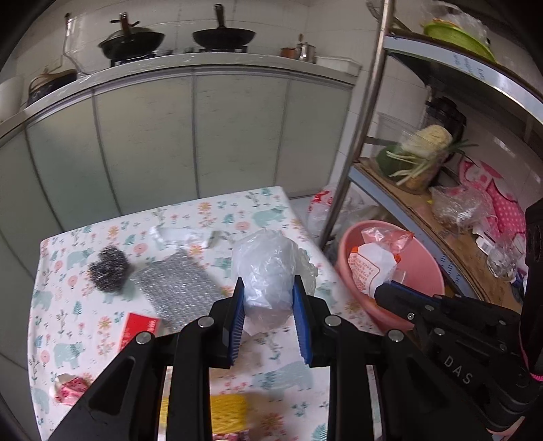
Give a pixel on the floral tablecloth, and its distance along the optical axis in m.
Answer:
(210, 217), 0.348 m

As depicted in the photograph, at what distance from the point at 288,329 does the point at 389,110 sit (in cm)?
97.3

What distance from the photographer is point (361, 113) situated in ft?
1.478

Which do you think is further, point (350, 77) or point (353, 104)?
point (353, 104)

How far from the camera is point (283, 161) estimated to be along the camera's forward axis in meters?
1.023

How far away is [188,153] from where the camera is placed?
790 millimetres

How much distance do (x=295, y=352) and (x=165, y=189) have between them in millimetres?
874

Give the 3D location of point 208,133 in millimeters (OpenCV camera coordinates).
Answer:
(-251, -398, 767)

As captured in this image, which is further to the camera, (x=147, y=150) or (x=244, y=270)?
(x=147, y=150)

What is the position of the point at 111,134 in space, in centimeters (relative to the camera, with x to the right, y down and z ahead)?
(-60.7, -36.9, 56.8)

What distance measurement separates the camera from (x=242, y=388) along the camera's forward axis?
0.562 ft

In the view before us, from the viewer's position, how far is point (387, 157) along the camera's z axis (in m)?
0.440

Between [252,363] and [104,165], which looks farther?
[104,165]

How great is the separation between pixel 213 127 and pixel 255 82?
0.255 meters

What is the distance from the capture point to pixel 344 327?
74 mm

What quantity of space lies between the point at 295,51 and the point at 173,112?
2.579 ft

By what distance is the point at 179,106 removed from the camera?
0.633 meters

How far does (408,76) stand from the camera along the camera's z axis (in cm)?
55.0
